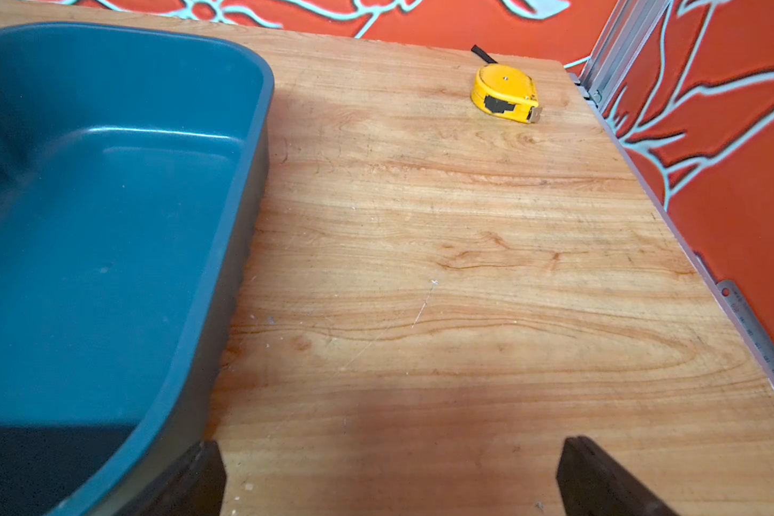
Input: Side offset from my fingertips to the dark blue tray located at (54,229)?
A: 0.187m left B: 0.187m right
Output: A
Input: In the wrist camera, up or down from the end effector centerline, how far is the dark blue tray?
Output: 0.009m up
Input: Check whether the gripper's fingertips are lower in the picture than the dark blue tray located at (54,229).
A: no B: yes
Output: B
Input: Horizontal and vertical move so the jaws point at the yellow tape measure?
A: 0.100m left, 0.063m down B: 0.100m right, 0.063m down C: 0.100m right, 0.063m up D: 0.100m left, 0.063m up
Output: C
